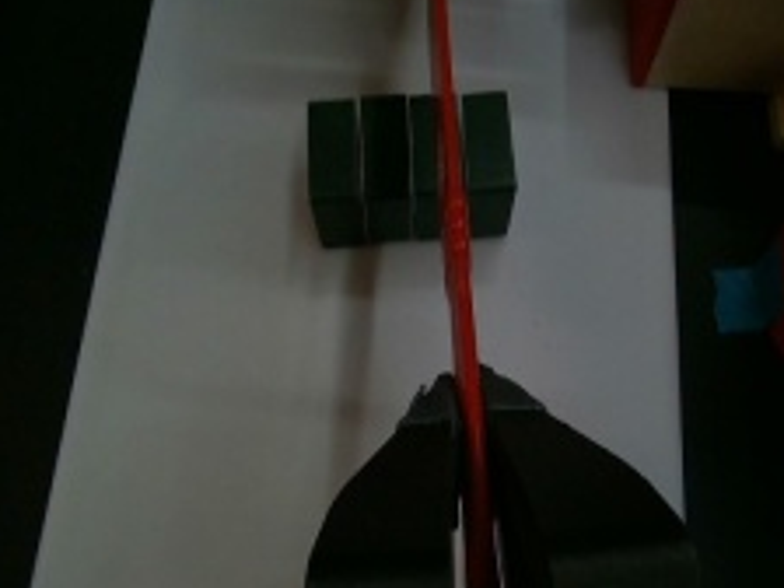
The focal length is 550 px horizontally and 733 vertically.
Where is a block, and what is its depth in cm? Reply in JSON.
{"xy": [334, 138], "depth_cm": 23.9}
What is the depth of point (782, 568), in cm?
25.4
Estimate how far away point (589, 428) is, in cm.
26.2
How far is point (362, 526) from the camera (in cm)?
8.0
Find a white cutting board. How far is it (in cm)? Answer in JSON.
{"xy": [236, 372], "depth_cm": 25.6}
